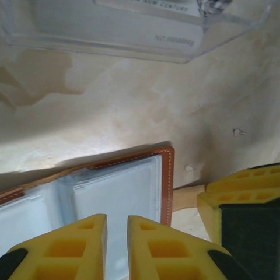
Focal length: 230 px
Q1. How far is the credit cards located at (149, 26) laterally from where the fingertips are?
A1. right: 0.7 in

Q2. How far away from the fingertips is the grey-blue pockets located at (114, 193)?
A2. 1.9 in

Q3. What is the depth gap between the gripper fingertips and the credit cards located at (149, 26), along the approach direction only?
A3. 2.8 in

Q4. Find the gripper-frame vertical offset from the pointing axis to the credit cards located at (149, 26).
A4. up: 2.9 in

